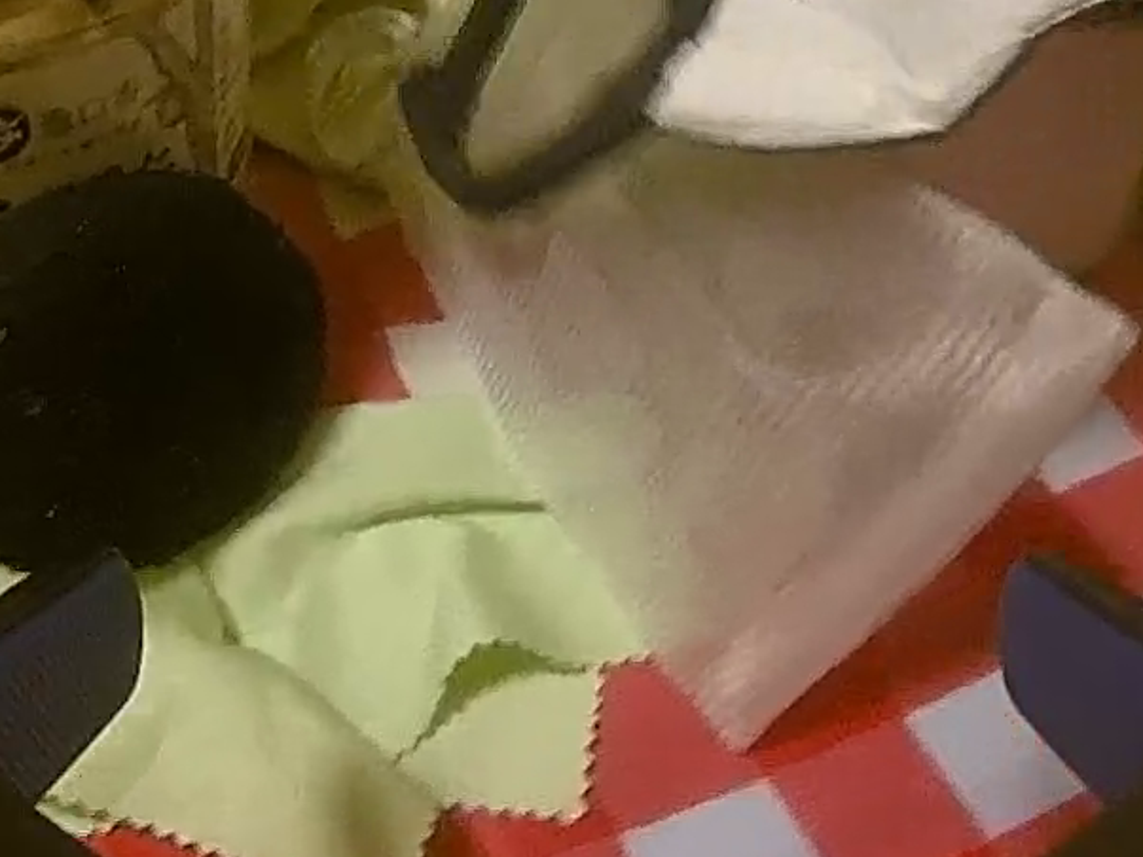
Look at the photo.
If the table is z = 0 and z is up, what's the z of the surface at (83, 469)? It's 3.3 cm up.
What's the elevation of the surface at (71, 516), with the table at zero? It's 2.7 cm up.
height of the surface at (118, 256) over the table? It's 5.6 cm up.
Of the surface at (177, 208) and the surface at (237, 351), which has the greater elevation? It's the surface at (177, 208).
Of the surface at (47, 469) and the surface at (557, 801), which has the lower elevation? It's the surface at (557, 801).
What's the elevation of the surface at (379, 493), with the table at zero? It's 0.0 cm up.
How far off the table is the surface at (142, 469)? It's 2.6 cm up.
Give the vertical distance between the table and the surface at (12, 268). Its height is 6.3 cm.
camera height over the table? The camera is at 21.3 cm.
